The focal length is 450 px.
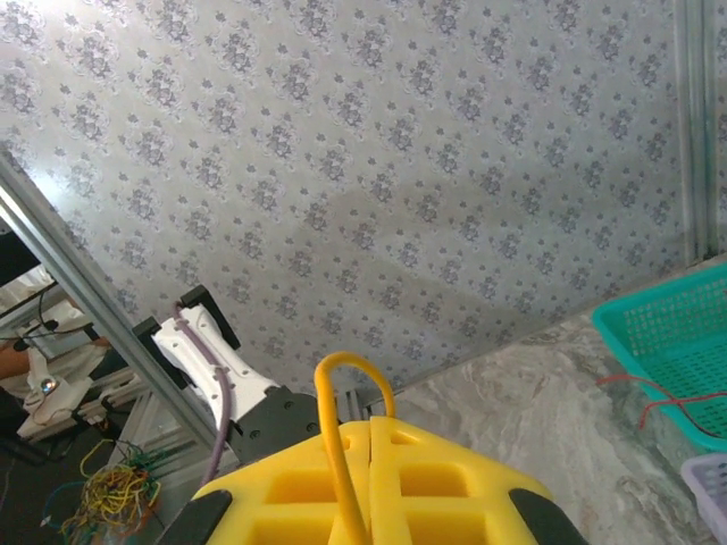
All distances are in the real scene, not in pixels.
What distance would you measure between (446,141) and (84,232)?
0.58 meters

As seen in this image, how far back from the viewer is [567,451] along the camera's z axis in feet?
1.98

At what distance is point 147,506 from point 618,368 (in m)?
0.82

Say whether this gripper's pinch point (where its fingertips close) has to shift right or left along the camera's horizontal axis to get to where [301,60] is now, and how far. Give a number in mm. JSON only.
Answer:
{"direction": "left", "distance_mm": 91}

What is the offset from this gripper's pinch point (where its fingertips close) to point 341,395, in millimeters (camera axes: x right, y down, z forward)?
(-48, 207, 785)

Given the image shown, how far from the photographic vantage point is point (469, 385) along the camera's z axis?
0.77 metres

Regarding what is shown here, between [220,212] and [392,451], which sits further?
[220,212]

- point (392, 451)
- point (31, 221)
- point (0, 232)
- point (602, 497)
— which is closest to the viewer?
point (392, 451)

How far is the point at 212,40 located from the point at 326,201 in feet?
0.90

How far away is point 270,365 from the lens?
82.9 centimetres

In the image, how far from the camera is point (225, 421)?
0.38 meters

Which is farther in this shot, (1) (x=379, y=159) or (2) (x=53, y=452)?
(2) (x=53, y=452)

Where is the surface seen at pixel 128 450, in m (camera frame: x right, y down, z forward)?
(-0.525, 0.394, 0.978)

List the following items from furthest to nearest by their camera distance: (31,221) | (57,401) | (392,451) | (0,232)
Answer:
(57,401)
(0,232)
(31,221)
(392,451)

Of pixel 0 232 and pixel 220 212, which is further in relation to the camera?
pixel 0 232

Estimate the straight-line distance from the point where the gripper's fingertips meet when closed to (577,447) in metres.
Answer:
0.62

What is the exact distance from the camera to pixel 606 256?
2.739 ft

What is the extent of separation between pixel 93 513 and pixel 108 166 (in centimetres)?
60.8

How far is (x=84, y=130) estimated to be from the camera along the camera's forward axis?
24.63 inches

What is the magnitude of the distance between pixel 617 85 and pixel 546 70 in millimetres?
126

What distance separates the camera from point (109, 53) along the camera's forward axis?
592 mm

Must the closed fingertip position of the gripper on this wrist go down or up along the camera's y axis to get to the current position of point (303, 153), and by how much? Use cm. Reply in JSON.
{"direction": "up", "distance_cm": 21.8}

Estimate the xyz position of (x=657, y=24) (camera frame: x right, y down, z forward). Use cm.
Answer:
(44.4, -37.8, 66.7)

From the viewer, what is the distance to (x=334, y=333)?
818 mm

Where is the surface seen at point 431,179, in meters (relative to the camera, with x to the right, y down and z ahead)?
(0.107, -0.151, 0.722)

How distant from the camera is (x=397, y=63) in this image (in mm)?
641

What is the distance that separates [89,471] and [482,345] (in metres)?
0.98
